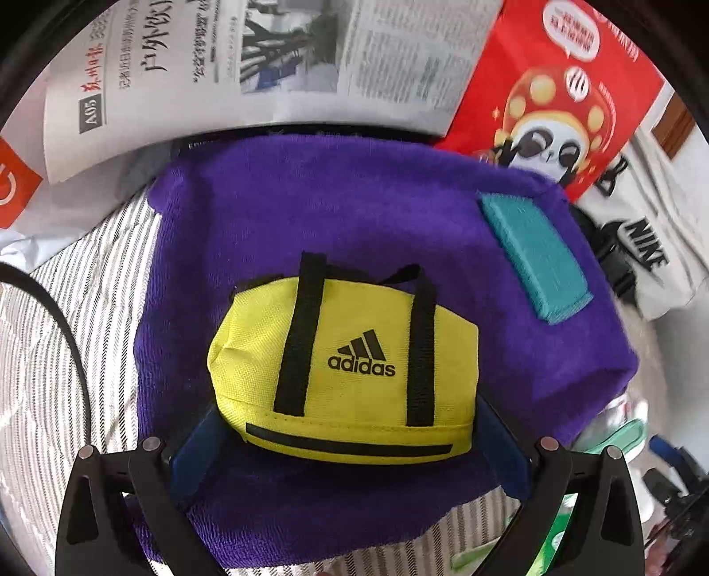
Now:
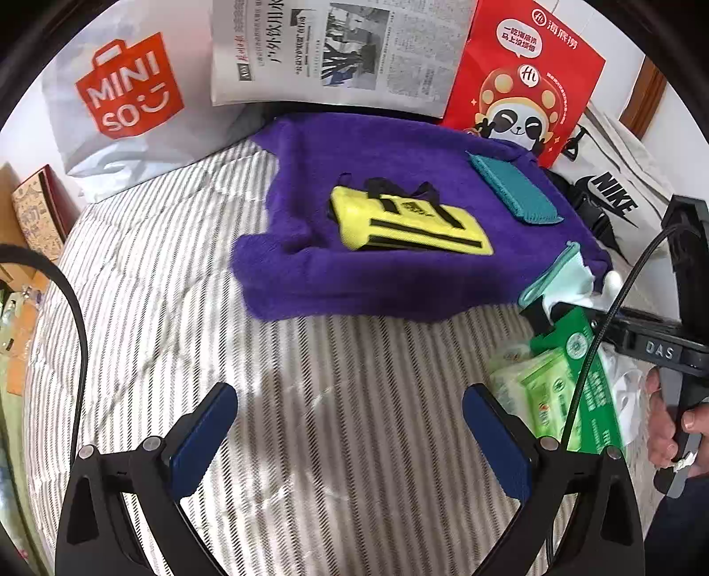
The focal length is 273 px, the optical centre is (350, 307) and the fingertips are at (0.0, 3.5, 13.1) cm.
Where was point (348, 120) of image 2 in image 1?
[286, 149]
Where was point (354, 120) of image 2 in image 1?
[298, 148]
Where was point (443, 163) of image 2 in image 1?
[441, 213]
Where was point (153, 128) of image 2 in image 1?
[17, 219]
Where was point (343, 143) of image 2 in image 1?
[275, 192]
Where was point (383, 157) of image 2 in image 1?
[343, 210]
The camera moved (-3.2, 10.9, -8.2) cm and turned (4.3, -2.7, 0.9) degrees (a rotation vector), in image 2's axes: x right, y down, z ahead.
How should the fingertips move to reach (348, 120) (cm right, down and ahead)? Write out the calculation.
Match in image 1: (286, 149)
Lens distortion: too large to triangulate
Depth ≈ 23.8 cm
Right of the camera ≈ -0.2 cm
Down from the camera ≈ -19.6 cm
Offset = (right, down, depth) − fingertips = (-0.2, -19.6, 23.8) − (0.0, 3.5, 13.1) = (-0.2, -23.1, 10.7) cm
Between the fingers? no
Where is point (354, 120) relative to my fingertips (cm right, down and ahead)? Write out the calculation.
Match in image 1: (298, 148)
Lens distortion: too large to triangulate
Depth ≈ 23.9 cm
Right of the camera ≈ 0.5 cm
Down from the camera ≈ -19.7 cm
Offset = (right, down, depth) − fingertips = (0.5, -19.7, 23.9) − (0.0, 3.5, 13.1) = (0.5, -23.2, 10.8) cm
Between the fingers? no
